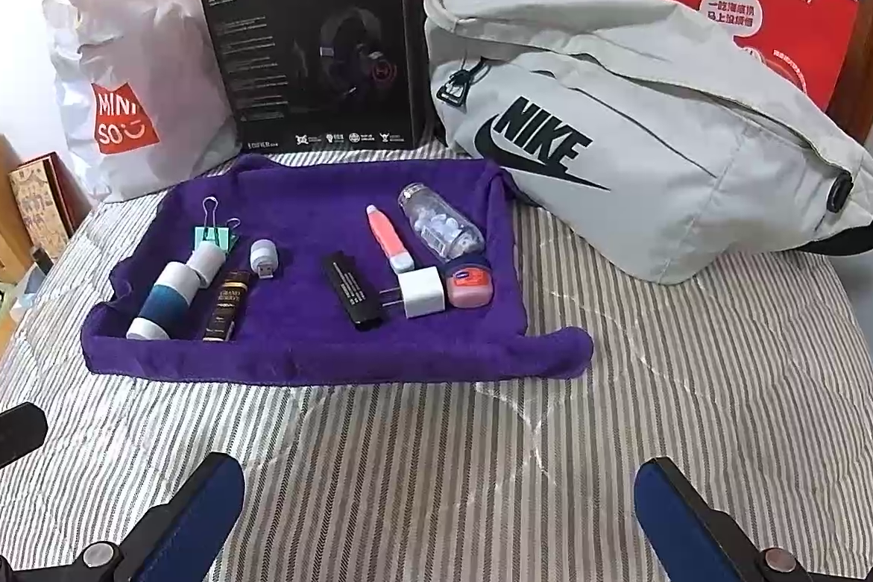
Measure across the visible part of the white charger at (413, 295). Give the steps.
Real size ≈ 3.2 cm
Endpoints: (409, 271), (418, 316)
Size in pixels = √((418 - 409)² + (316 - 271)²) = 46 px
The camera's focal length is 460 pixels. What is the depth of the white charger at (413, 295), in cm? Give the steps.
Distance from the camera = focal length × real size / size in pixels = 460 × 3.2 / 46 = 32.0 cm
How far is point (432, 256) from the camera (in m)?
0.363
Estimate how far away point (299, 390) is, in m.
0.301
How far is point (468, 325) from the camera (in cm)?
32.2
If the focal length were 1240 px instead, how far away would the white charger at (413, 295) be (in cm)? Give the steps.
Distance from the camera = focal length × real size / size in pixels = 1240 × 3.2 / 46 = 86.3 cm
